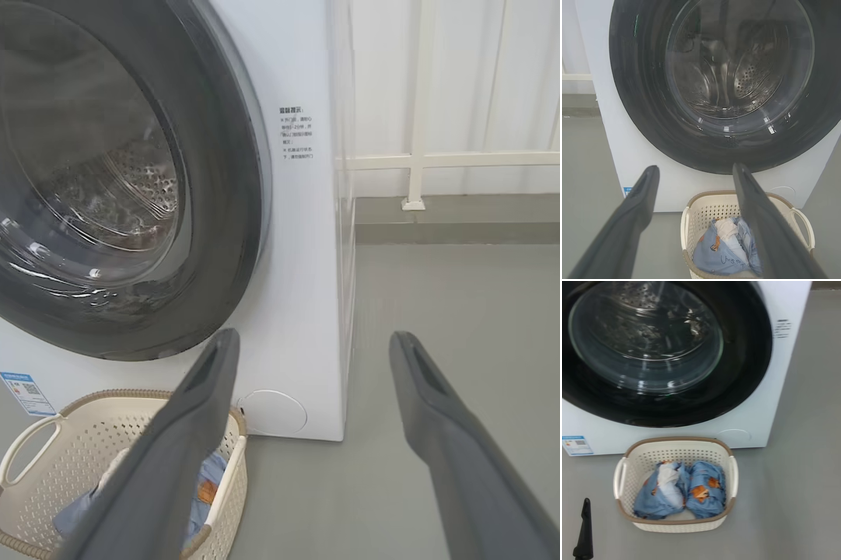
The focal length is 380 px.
range the white washing machine @ (304, 256) to the white railing @ (545, 160) ... 107 cm
the cream basket @ (86, 444) depth value ... 58 cm
the surface at (374, 402) depth value ... 67 cm
